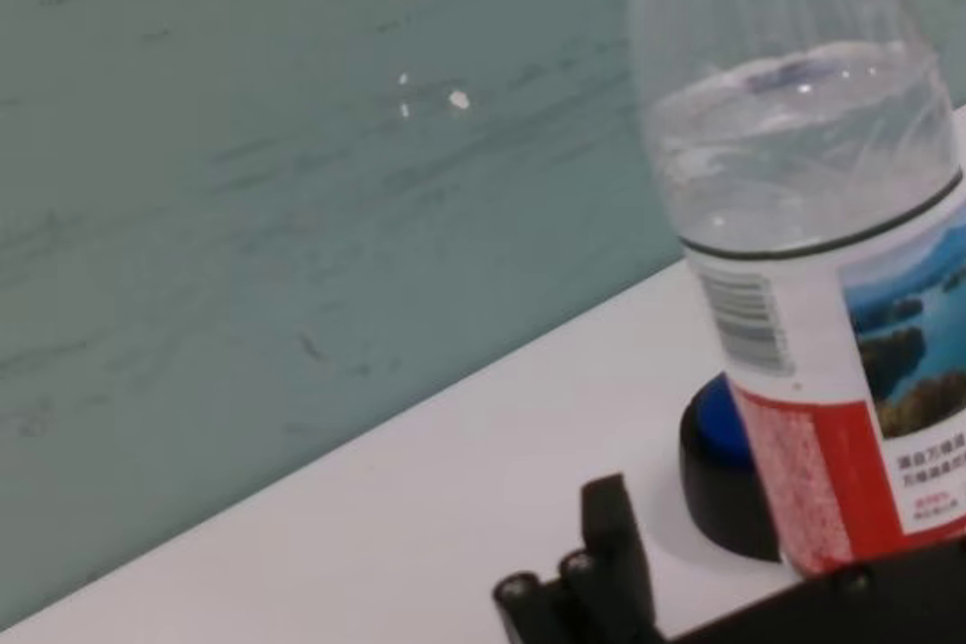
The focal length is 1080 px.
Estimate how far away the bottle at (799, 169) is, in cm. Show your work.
True span ≈ 6.0 cm
Opposite edges: (664, 201), (951, 134)
Apparent span = √((951 − 664)² + (201 − 134)²) = 295 px
Distance from the camera = focal length × true span ÷ apparent span = 1080 × 6.0 ÷ 295 = 22.0 cm
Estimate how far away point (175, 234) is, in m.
0.442
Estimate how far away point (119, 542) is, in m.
0.453
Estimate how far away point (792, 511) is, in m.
0.254
